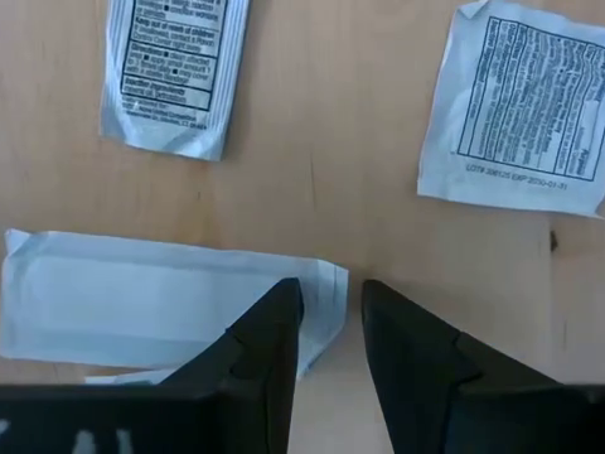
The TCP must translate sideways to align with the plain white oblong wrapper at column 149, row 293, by five centimetres left.
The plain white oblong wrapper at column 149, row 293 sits ten centimetres from the camera.
